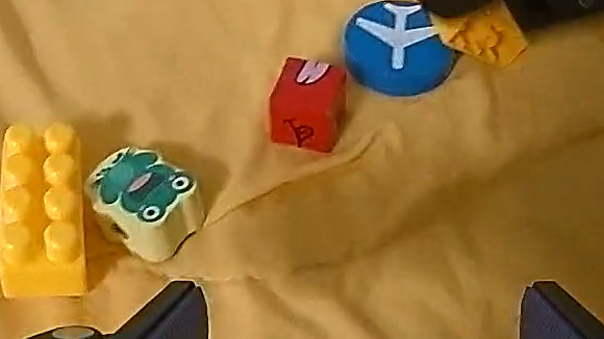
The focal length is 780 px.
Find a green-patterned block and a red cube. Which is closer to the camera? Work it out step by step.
Green-patterned block: at (146, 201), depth ≈ 20.5 cm
Red cube: at (306, 100), depth ≈ 22.8 cm
Comparison: 20.5 < 22.8
Answer: green-patterned block
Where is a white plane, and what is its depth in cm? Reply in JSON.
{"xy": [400, 44], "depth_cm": 25.7}
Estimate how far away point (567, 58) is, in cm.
26.5
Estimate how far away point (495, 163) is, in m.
0.235
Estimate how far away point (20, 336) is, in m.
0.188
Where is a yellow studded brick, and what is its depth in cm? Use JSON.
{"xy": [42, 204], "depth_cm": 19.8}
